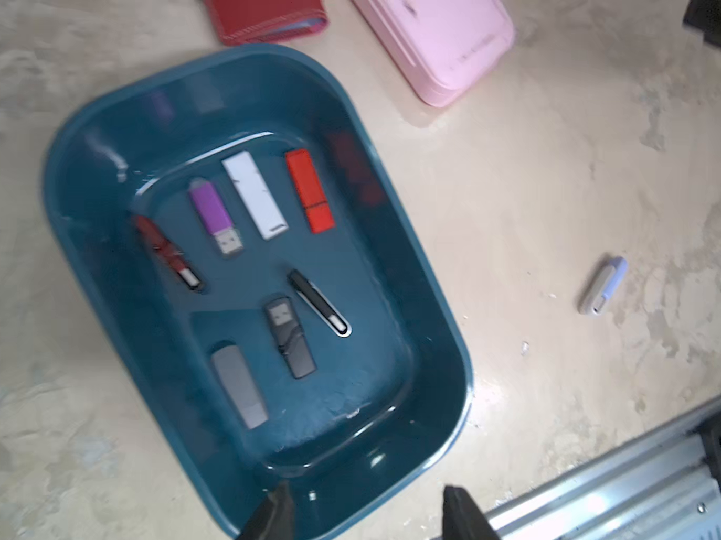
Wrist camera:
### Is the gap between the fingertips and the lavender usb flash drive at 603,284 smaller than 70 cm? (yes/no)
yes

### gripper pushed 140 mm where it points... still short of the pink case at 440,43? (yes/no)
yes

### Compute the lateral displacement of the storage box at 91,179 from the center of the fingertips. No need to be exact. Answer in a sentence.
The TCP must translate sideways to align with the storage box at 91,179, by 6 in left.

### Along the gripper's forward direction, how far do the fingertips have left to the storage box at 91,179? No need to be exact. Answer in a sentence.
To be level with the storage box at 91,179, the gripper must still advance 5 in.

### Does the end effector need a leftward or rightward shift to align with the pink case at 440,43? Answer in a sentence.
Relative to the gripper, the pink case at 440,43 is on the right.

